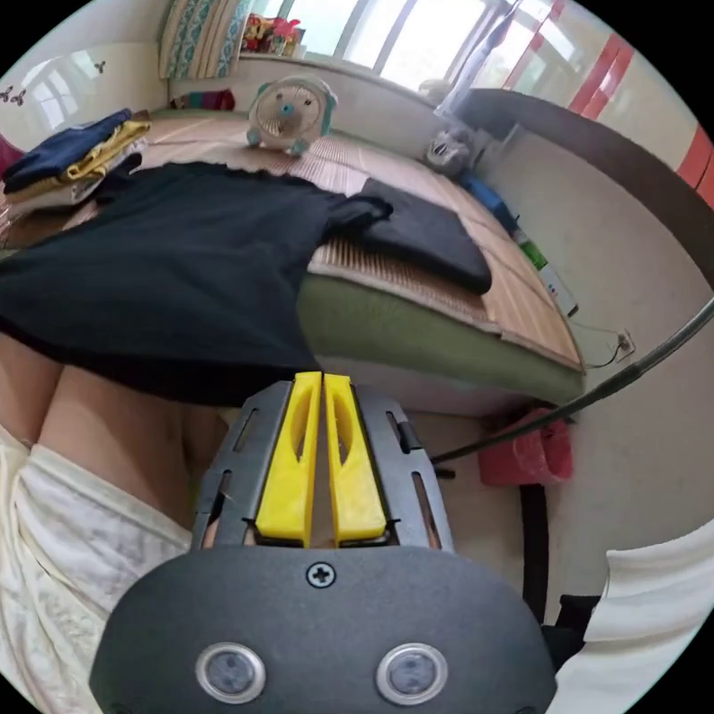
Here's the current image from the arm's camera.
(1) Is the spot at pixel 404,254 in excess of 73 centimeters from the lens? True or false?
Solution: False.
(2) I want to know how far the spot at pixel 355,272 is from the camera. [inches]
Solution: 18.6
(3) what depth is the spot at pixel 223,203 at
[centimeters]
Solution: 44.8
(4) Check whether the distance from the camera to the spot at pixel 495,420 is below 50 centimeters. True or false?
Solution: False.
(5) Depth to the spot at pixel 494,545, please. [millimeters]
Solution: 874
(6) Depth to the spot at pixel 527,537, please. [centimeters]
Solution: 93.8
